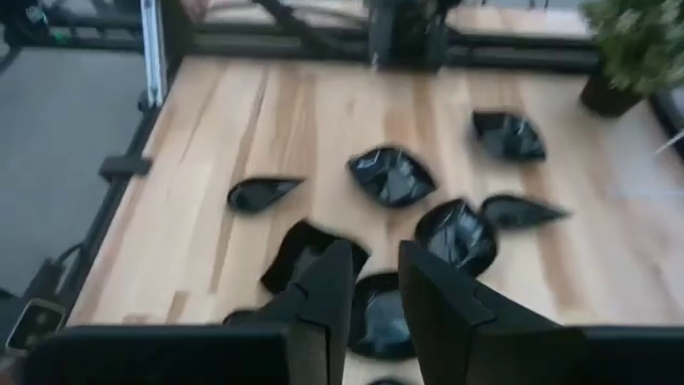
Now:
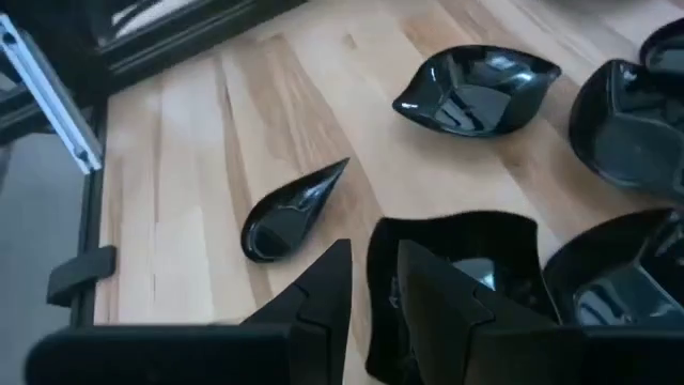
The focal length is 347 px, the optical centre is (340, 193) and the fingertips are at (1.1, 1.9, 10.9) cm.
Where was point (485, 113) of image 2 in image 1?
[391, 192]
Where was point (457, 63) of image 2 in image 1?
[391, 158]
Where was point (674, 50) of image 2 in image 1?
[494, 209]
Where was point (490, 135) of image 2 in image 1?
[388, 206]
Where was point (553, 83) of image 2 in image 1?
[430, 193]
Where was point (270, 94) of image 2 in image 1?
[287, 113]
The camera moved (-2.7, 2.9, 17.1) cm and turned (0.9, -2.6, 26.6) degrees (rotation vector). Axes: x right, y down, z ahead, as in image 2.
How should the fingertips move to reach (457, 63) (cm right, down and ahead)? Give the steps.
Match in image 1: (391, 158)
Lens distortion: small
Corrected for the turn = (391, 158) rotated by (-0.9, 2.6, -26.6) degrees = (387, 140)
Parallax in y = 140 - 63 = 77 px
Pixels from centre = 140 - 193 = -53 px
Depth = (focal length * move down - pixels from centre * move ahead) / parallax = (347 * 2.9 - (-53) * 17.1) / 77 = (1006.3 - (-906.3)) / 77 = 1912.6 / 77 = 24.8 cm
Right of the camera = (x - centre x) * depth / focal length = (457 - 340) * 24.8 / 347 = 8.4 cm
Down from the camera = (y - centre y) * depth / focal length = (63 - 193) * 24.8 / 347 = -9.3 cm
From the fingertips = (right, down, depth) - fingertips = (8.4, -9.3, 24.8) - (1.1, 1.9, 10.9) = (7.3, -11.2, 13.9) cm
Between the fingers? no
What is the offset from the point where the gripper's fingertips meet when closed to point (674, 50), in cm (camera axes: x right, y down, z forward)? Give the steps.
Match in image 1: (494, 209)
Lens distortion: small
Corrected for the turn = (494, 209) rotated by (-0.9, 2.6, -26.6) degrees = (504, 139)
Parallax in x = 504 - 674 = -170 px
Pixels from centre = 504 - 340 = 164 px
Depth = (focal length * move right - pixels from centre * move ahead) / parallax = (347 * (-2.7) - 164 * 17.1) / (-170) = (-936.9 - 2804.4) / (-170) = -3741.3 / (-170) = 22.0 cm
Right of the camera: about 21.4 cm
Down from the camera: about -9.1 cm
From the fingertips = (right, down, depth) - fingertips = (21.4, -9.1, 22.0) - (1.1, 1.9, 10.9) = (20.3, -11.0, 11.1) cm
Between the fingers? no
